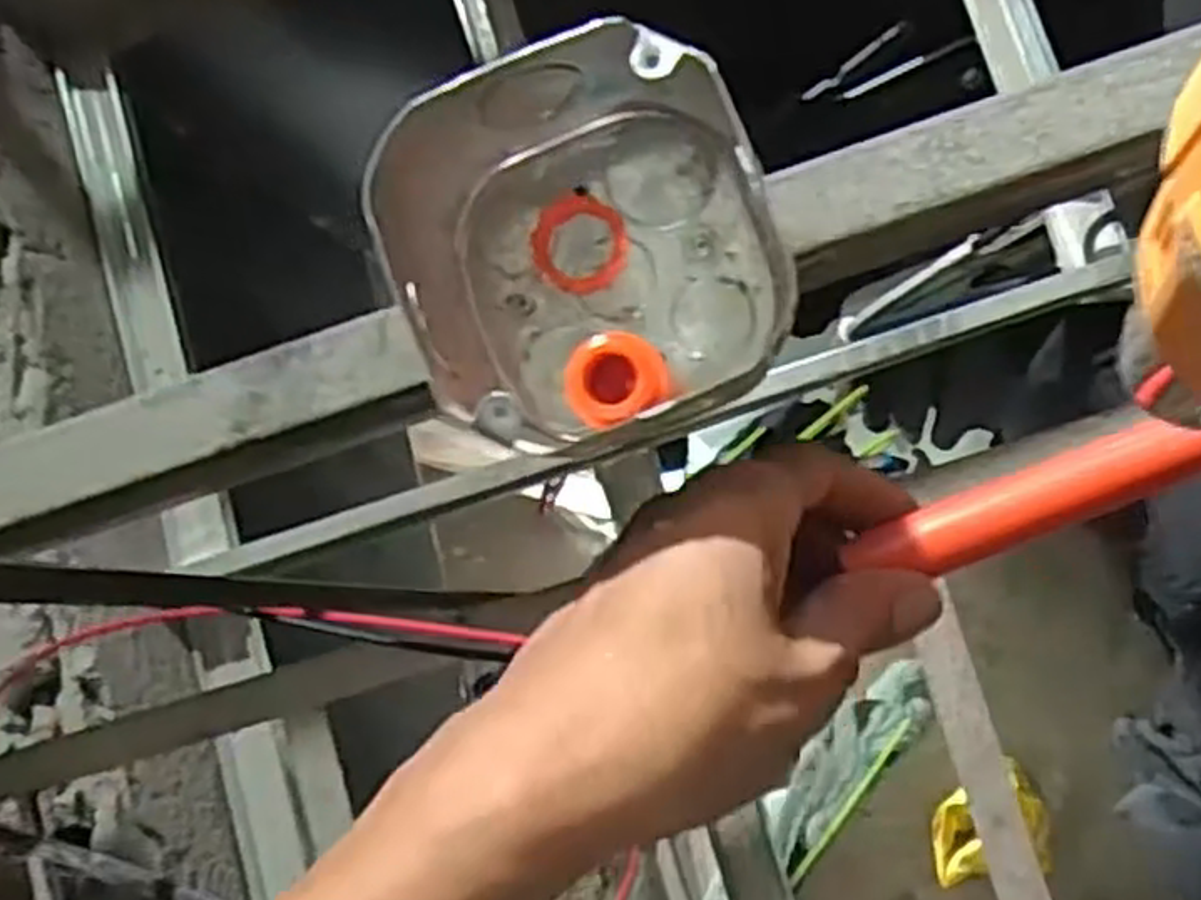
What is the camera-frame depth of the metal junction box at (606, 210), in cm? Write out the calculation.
Edge pixels: (503, 55), (658, 428)
True span parallel to the image plane ~ 10.4 cm
Span in pixels = sqrt((658 - 503)**2 + (428 - 55)**2) = 404 px
Focal length ~ 1120 px
Depth = focal length * true span / span in pixels = 1120 * 10.4 / 404 = 28.8 cm
